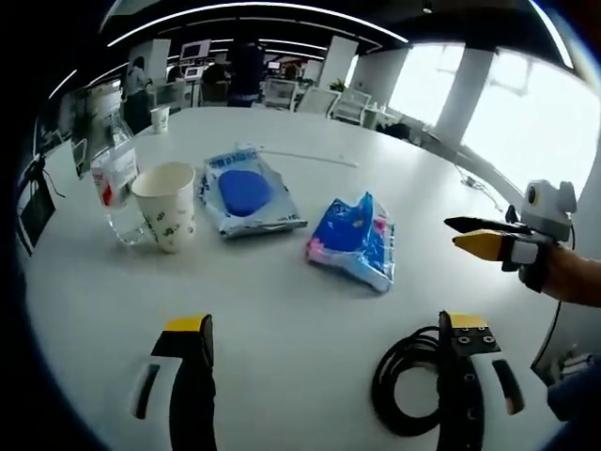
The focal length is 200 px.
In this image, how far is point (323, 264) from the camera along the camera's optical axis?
8.83 inches

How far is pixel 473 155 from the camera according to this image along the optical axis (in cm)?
175.7

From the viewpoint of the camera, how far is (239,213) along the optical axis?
24.1cm

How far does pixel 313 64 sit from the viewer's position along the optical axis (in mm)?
3904

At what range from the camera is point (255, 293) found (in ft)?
0.583

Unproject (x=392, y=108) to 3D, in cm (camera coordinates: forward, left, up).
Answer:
(343.6, -155.5, 260.9)

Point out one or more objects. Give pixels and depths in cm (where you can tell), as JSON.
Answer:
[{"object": "thin white stick", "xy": [296, 155], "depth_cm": 43.4}, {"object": "flat white-and-blue pack", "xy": [246, 192], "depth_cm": 27.1}, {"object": "clear plastic bottle", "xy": [115, 183]}, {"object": "white table", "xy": [283, 291], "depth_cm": 18.7}, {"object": "blue-and-pink soft pack", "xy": [354, 240], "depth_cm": 23.4}, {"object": "coiled black cable", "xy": [408, 390]}]

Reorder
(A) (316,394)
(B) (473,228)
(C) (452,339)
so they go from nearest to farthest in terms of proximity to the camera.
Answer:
(C) (452,339)
(A) (316,394)
(B) (473,228)

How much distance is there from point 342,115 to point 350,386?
3.326 metres

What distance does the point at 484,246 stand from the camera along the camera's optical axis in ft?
0.440

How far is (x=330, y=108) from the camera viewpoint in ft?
6.231

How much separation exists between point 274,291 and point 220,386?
0.107 m

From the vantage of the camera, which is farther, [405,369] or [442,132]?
[442,132]

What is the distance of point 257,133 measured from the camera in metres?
0.504

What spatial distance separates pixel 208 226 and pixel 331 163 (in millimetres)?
325

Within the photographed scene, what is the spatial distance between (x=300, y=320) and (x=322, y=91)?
6.809ft

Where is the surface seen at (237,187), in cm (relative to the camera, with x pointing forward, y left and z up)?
(27.3, 12.1, 6.5)

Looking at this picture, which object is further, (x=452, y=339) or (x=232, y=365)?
(x=232, y=365)
